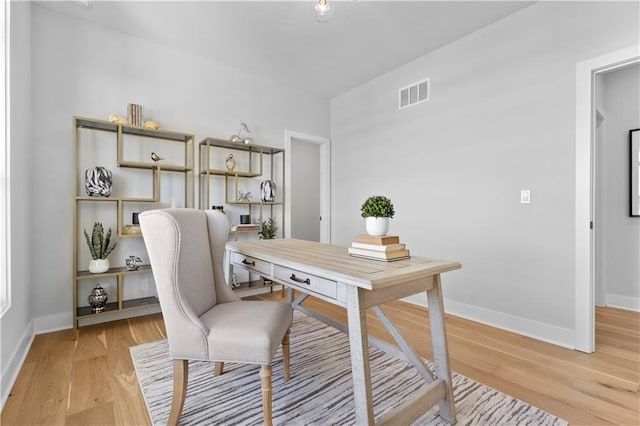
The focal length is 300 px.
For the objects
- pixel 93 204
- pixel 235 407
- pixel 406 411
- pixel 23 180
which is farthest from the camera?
pixel 93 204

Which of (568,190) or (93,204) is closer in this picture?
(568,190)

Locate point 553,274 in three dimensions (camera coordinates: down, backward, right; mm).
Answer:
(490, -2426, 1859)

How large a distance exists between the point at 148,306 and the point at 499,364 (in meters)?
2.92

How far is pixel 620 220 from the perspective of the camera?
3264 millimetres

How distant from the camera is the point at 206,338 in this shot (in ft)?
4.35

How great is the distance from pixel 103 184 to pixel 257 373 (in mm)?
2073

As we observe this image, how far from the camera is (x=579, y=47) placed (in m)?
2.30

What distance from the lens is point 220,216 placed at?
180 cm

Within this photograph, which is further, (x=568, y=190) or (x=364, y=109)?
(x=364, y=109)

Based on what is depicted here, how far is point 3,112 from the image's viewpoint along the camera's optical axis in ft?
6.06

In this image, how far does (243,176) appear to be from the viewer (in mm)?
3652

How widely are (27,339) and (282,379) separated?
6.50ft

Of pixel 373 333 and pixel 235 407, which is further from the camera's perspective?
pixel 373 333

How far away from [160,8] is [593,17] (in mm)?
3391

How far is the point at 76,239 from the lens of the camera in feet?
8.27

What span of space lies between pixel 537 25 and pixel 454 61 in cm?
72

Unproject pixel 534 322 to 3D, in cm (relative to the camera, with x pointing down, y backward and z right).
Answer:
(90, -252, 177)

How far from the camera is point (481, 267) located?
9.41 ft

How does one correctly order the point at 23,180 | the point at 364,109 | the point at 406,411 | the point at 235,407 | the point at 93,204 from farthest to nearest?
the point at 364,109 → the point at 93,204 → the point at 23,180 → the point at 235,407 → the point at 406,411

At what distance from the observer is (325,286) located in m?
1.29

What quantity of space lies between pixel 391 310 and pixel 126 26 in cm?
377

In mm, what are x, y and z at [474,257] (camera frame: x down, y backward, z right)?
(427, -2926, 1483)
